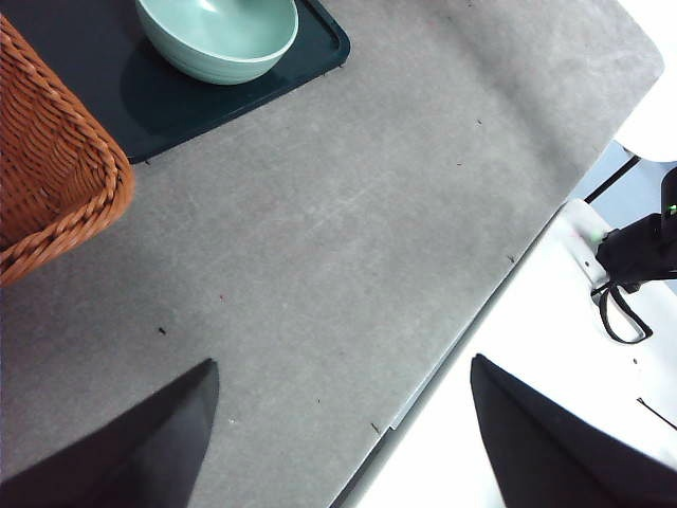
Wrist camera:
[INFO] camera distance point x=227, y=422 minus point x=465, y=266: -0.134 m
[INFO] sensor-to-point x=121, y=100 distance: 0.349 m
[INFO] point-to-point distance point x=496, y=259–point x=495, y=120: 0.177 m
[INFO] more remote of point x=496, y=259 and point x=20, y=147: Point x=496, y=259
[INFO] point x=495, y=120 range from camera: 0.536 m
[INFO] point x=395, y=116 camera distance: 0.469 m
